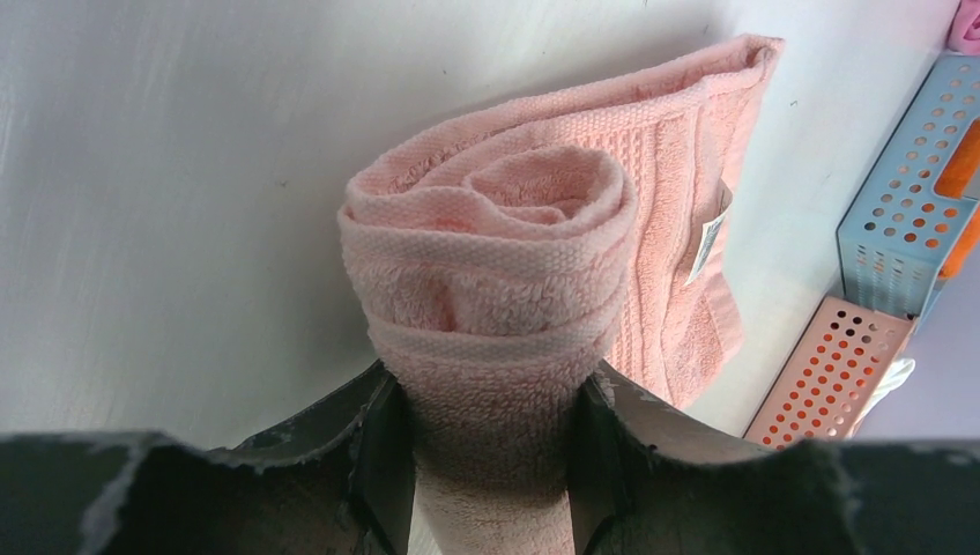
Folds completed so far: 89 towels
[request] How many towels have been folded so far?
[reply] So far, 89 towels have been folded.
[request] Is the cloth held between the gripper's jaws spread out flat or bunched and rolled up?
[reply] It is bunched and rolled up.
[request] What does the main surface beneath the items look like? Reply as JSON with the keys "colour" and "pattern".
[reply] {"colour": "white", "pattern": "plain"}
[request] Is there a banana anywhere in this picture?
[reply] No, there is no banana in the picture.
